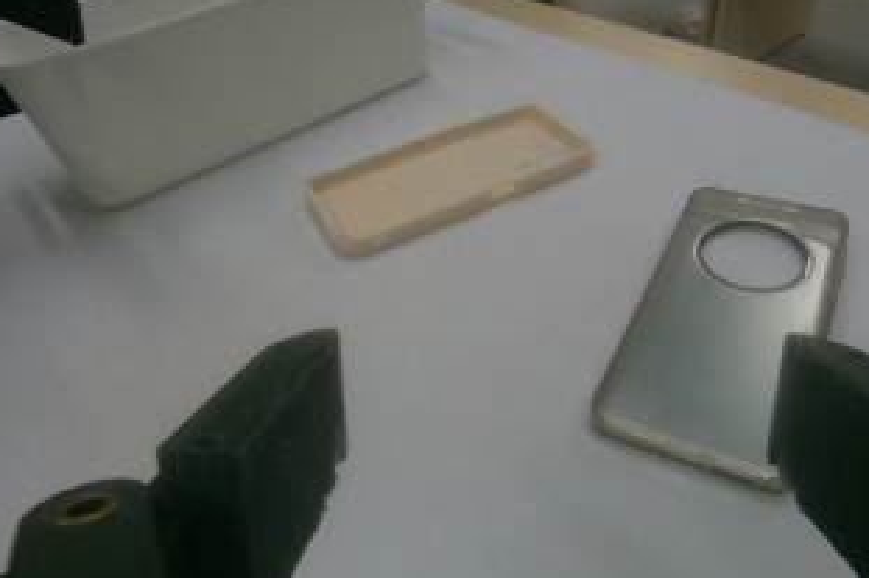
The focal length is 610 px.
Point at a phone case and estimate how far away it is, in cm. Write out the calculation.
Position in the image: (434, 180)
Edge pixels: (320, 223), (575, 131)
Span in pixels = sqrt((575 - 320)^2 + (223 - 131)^2) = 271 px
Real span ≈ 17.0 cm
Depth = focal length * real span / span in pixels = 610 * 17.0 / 271 = 38.3 cm
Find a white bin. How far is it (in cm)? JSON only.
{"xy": [208, 68], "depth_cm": 36.9}
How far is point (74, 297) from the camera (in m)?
0.33
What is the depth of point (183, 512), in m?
0.07
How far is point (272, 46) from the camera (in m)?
0.39
